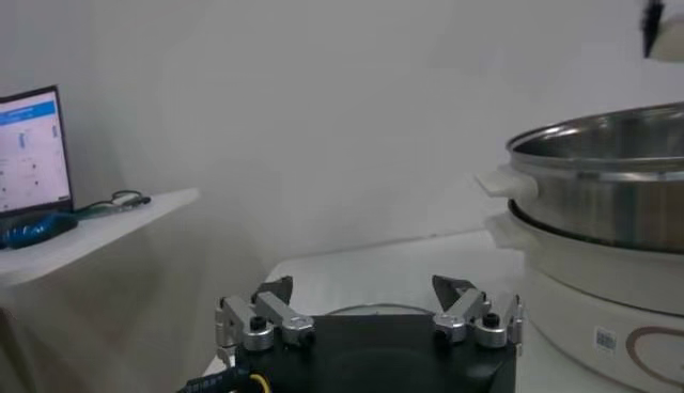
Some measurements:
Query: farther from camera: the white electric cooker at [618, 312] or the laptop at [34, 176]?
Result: The laptop
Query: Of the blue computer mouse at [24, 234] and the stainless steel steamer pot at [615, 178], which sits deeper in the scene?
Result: The blue computer mouse
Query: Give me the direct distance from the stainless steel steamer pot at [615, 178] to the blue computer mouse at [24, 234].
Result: 65.7 cm
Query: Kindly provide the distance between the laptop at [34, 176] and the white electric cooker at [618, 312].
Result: 94.9 cm
